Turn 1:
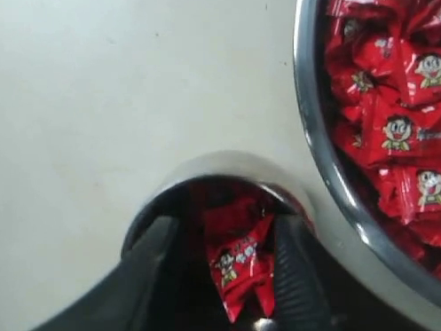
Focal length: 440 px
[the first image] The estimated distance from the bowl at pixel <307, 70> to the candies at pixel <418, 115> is 4.9 cm.
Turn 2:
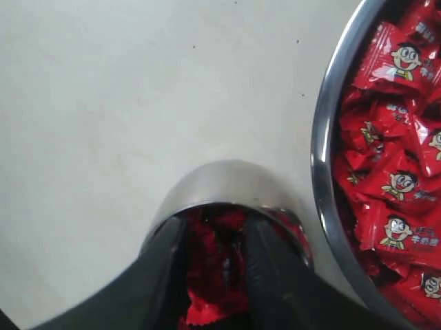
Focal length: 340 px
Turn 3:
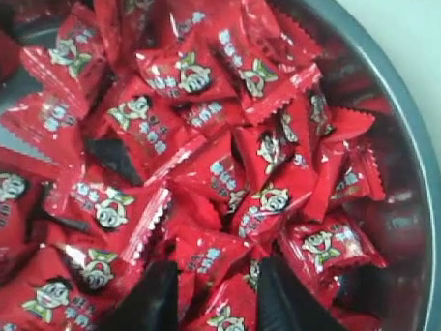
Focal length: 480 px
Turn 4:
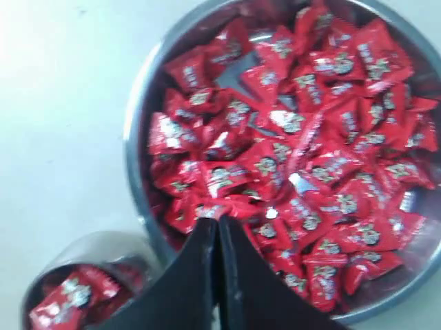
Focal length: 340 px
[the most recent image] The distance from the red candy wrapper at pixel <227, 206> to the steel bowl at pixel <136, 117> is 8.6 cm.
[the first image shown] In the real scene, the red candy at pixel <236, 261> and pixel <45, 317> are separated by 11.7 cm, point to point.
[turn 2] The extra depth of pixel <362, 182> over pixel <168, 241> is 7.2 cm.
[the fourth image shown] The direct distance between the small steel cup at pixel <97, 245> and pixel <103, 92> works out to 11.4 cm.
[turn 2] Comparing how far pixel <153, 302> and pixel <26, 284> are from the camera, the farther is pixel <26, 284>.
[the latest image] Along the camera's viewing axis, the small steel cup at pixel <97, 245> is 23.5 cm out.
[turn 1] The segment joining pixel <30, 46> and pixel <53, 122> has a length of 4.1 cm.
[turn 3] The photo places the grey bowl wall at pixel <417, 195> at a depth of 17.8 cm.
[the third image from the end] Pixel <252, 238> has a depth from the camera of 10.3 cm.
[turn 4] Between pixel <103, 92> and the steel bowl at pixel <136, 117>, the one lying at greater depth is pixel <103, 92>.
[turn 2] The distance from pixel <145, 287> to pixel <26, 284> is 20.5 cm.
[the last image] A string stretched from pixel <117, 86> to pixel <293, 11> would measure 14.2 cm.
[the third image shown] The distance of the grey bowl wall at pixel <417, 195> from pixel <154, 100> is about 10.4 cm.
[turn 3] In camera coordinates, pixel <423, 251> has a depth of 17.9 cm.
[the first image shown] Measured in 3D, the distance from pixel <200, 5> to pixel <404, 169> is 12.3 cm.
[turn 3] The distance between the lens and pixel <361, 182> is 18.8 cm.
